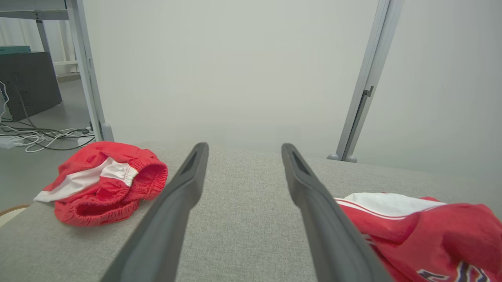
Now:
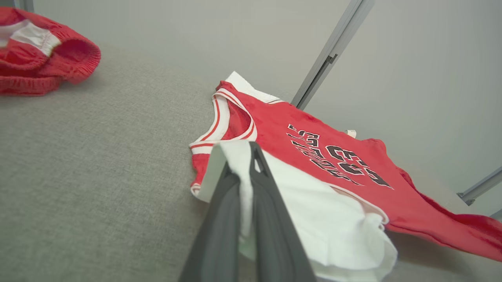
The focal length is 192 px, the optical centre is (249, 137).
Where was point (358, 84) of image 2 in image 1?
[407, 107]
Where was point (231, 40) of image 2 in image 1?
[264, 103]
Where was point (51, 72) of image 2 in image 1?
[133, 197]
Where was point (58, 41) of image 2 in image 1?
[136, 172]
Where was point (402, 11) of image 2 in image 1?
[428, 27]
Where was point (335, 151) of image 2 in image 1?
hidden
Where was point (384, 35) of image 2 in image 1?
[417, 55]
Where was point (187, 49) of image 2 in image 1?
[228, 121]
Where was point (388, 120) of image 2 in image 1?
[457, 135]
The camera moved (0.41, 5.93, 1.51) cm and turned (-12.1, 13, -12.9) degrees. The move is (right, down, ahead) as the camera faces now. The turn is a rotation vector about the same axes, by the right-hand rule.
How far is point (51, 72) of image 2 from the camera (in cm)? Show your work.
Same point in image 1: (133, 197)
Lens distortion: too large to triangulate
Estimated depth ≈ 19.7 cm
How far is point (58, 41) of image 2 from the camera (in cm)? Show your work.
Same point in image 1: (136, 172)
Lens distortion: too large to triangulate
Estimated depth ≈ 19.1 cm
